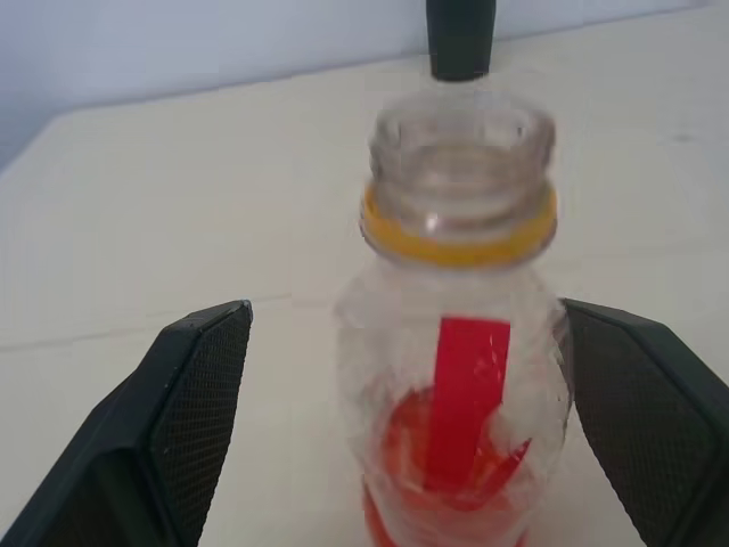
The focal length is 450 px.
[INFO] real distance pixel <637, 508> to pixel <193, 362> (cm): 7.5
[INFO] measured depth of pixel <637, 508> (cm): 7.1
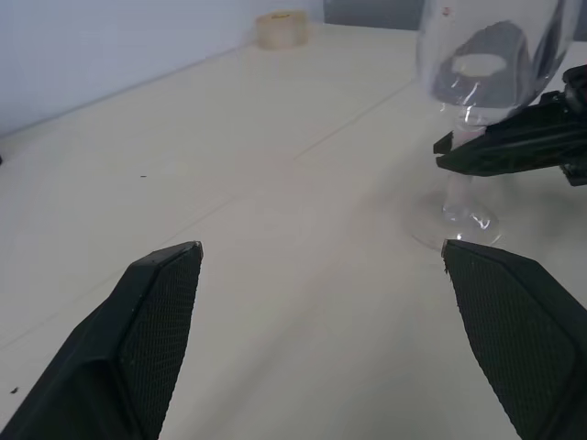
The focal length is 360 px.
[INFO] real distance pixel <558, 215> to pixel <271, 209> (cm): 21.2
[INFO] measured depth of pixel <271, 209> (cm): 30.1
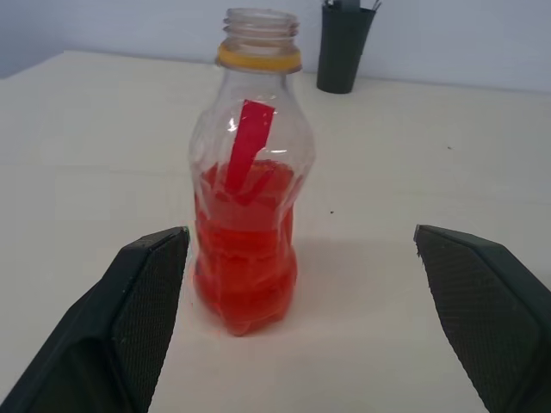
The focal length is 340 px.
[INFO] real distance pixel <281, 285> to pixel <182, 232> (cm): 9.6
[INFO] measured depth of pixel <182, 232> (cm): 9.8
